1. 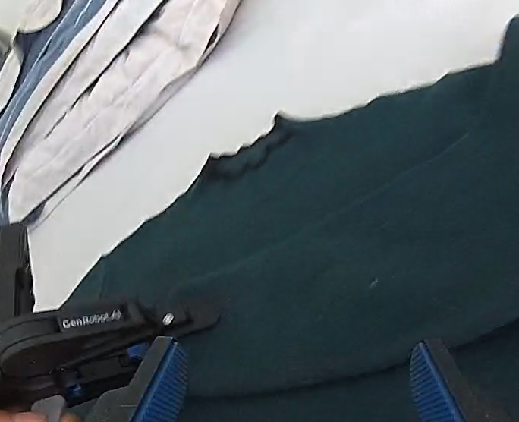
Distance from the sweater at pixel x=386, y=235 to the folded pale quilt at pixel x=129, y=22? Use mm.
686mm.
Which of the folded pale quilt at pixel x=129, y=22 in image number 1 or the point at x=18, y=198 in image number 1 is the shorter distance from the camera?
The folded pale quilt at pixel x=129, y=22 in image number 1.
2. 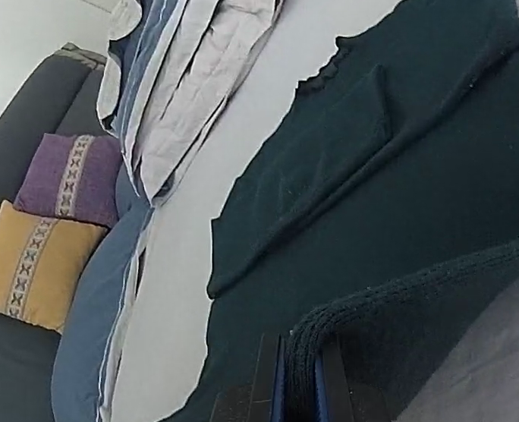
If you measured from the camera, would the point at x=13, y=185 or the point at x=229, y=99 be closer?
The point at x=229, y=99.
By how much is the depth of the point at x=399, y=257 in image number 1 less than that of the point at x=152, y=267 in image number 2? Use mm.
873mm.
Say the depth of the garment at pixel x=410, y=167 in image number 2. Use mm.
388mm.
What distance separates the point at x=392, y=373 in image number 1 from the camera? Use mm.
205mm.
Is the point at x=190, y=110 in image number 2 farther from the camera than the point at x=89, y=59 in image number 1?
Yep.
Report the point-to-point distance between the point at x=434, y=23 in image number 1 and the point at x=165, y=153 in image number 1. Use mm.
387mm.
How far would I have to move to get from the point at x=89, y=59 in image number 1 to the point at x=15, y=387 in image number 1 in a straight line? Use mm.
745mm.
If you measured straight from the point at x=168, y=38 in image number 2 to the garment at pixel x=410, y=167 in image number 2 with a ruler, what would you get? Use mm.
862mm.
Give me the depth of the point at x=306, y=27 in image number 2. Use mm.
798mm.
